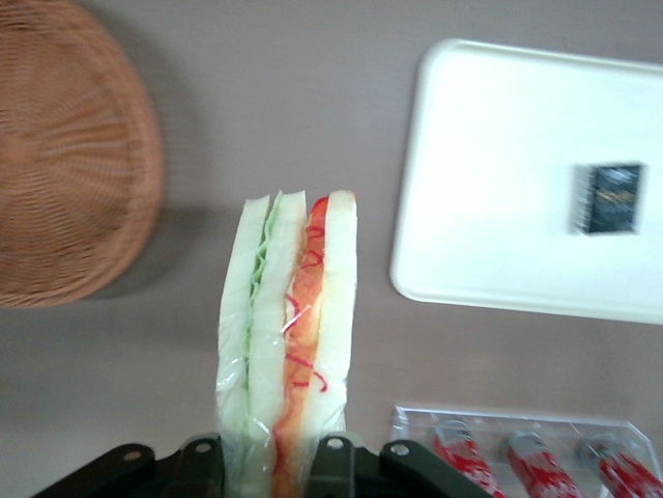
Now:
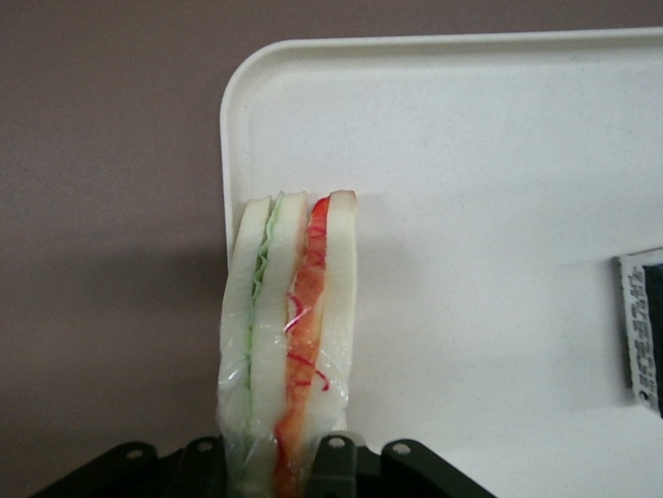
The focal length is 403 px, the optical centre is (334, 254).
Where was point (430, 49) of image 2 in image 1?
[525, 53]
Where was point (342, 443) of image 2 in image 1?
on the gripper
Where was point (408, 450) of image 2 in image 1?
on the gripper
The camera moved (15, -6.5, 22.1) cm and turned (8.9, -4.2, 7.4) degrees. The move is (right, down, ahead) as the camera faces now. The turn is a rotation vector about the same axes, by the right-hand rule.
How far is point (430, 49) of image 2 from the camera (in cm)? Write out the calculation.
In image 1: (525, 53)
Lens distortion: small
Without the rotation = (525, 53) rotated by (-8.9, 4.2, -7.4) degrees = (525, 97)
Parallax in x = 525 - 430 = 95 px
Pixels from centre = 525 - 334 = 191 px
Depth = (focal length × move right - pixels from centre × move ahead) / parallax = (403 × 15 - 191 × 22.1) / 95 = (6045 - 4221.1) / 95 = 1823.9 / 95 = 19.2 cm
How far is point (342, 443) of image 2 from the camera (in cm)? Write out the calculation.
In image 1: it moves with the camera, so can't triangulate
Depth ≈ 11.4 cm
